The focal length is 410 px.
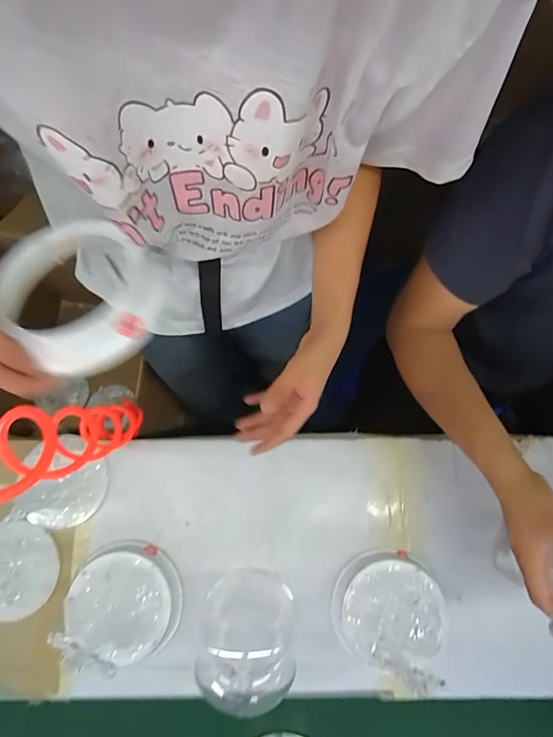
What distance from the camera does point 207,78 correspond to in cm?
25.1

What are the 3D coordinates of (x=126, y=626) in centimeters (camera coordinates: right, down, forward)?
(-18.6, 32.2, 49.3)

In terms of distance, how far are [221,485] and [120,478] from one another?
0.15m

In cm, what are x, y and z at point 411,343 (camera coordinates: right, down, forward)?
(19.3, -3.4, 59.3)

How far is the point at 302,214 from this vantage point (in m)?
0.41

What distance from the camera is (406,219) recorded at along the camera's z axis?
902 millimetres

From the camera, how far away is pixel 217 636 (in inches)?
20.85

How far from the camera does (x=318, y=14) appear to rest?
22.0 cm

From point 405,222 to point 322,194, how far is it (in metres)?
0.61

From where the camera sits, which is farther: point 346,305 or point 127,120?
point 346,305

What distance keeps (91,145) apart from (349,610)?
0.57m

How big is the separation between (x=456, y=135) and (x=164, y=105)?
233 mm

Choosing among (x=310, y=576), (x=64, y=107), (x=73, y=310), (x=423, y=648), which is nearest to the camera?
(x=64, y=107)

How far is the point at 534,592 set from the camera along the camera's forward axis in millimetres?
418

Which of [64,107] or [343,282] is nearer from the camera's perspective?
[64,107]

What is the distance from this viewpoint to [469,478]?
612mm

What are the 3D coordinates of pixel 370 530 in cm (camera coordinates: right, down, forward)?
(13.3, 23.2, 57.8)

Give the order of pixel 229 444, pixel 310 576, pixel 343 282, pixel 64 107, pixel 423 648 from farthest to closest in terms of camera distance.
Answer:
pixel 229 444 > pixel 310 576 > pixel 423 648 > pixel 343 282 > pixel 64 107

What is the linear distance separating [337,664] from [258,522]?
0.20 m

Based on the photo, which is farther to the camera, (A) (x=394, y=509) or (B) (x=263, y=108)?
(A) (x=394, y=509)

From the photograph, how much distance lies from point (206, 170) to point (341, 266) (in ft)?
0.58

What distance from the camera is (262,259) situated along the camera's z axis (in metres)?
0.48

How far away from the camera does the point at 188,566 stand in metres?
0.56
